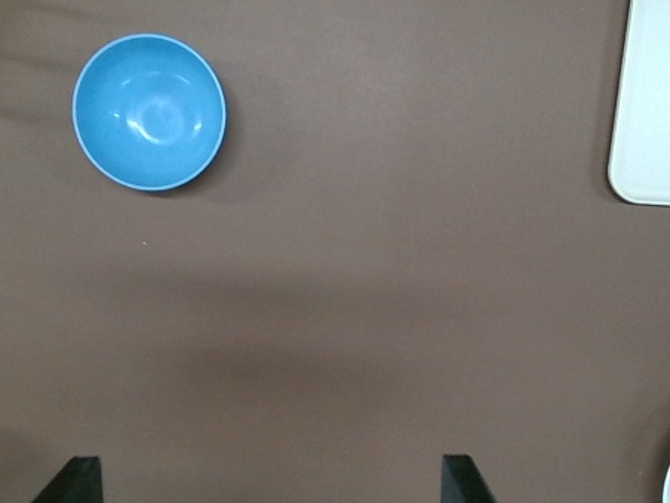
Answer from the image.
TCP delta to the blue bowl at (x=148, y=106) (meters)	0.141 to the left, then 0.163 up, then 0.388 forward
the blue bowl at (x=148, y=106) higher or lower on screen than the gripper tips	higher
